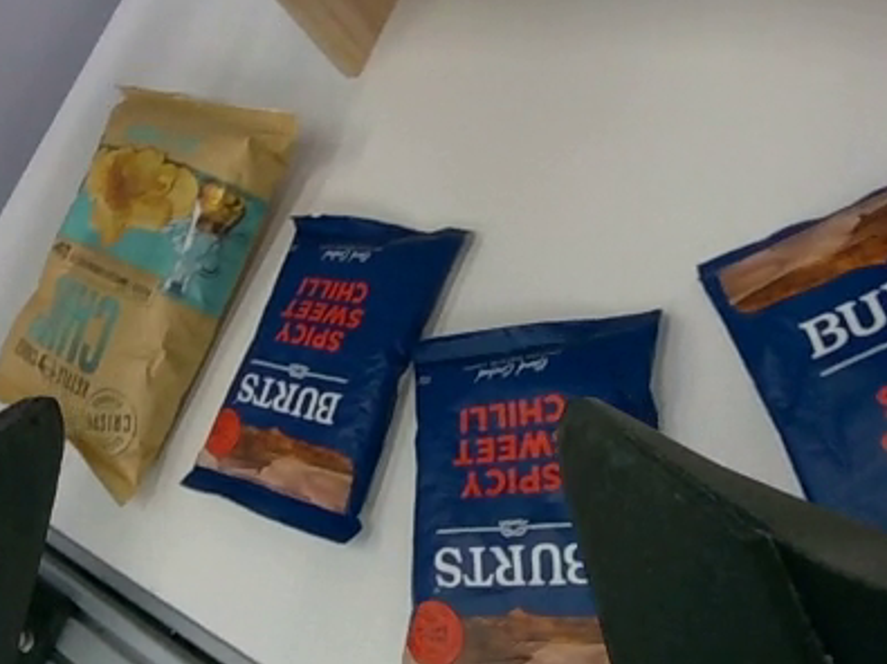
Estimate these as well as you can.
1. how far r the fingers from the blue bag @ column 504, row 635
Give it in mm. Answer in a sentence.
The straight-line distance between the gripper tips and the blue bag @ column 504, row 635 is 294 mm.
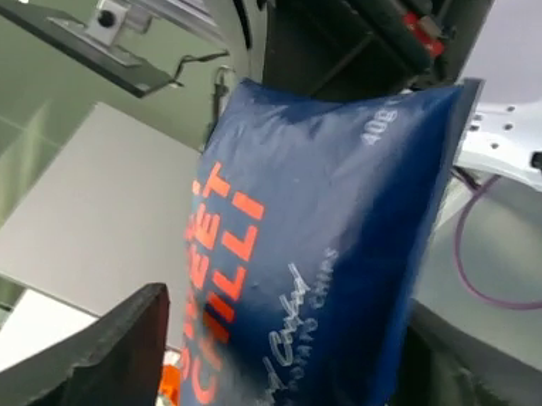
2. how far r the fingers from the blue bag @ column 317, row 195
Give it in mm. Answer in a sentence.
The straight-line distance between the gripper tips and the blue bag @ column 317, row 195 is 51 mm.
